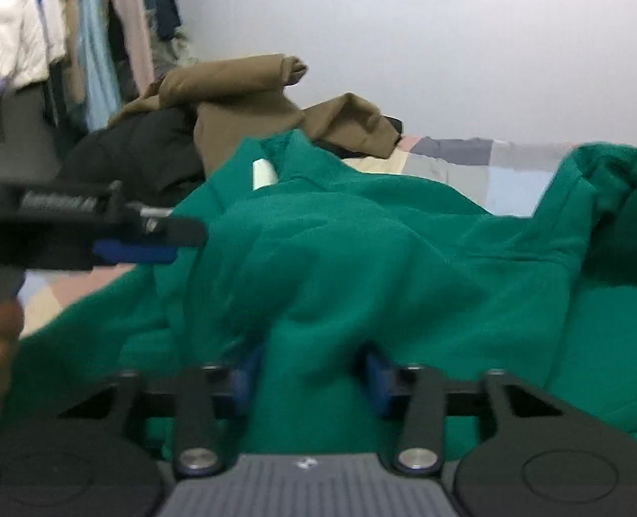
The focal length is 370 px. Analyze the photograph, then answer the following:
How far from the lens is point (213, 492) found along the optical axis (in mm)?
47

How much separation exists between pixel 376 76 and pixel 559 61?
90.8 cm

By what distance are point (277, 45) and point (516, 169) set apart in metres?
1.635

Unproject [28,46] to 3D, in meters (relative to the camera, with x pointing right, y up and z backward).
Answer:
(-1.028, 0.764, -0.876)

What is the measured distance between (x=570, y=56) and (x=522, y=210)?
4.687 ft

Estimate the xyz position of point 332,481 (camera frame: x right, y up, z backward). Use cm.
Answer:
(0.2, -3.5, -5.1)

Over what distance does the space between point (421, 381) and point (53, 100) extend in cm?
170.3

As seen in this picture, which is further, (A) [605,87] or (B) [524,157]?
(A) [605,87]

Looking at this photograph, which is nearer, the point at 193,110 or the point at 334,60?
the point at 193,110

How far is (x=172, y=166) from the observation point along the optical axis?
57.0 cm

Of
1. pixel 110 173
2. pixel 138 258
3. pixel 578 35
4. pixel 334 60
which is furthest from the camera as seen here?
pixel 334 60

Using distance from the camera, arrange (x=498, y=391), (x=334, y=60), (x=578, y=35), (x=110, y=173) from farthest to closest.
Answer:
(x=334, y=60) → (x=578, y=35) → (x=110, y=173) → (x=498, y=391)

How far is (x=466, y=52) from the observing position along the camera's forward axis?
4.794ft

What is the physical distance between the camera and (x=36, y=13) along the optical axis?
2.727 ft

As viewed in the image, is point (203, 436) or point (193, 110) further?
point (193, 110)

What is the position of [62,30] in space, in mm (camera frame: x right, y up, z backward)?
(-940, 855, -957)

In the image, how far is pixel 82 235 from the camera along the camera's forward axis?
14.9 cm

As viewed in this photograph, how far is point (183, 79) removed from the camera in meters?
0.614

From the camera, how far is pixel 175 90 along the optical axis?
61.5 cm

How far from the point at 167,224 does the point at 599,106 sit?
6.193 feet

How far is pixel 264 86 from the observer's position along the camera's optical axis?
62.6 cm

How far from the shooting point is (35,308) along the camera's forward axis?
0.357 m

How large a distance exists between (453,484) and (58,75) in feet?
5.596
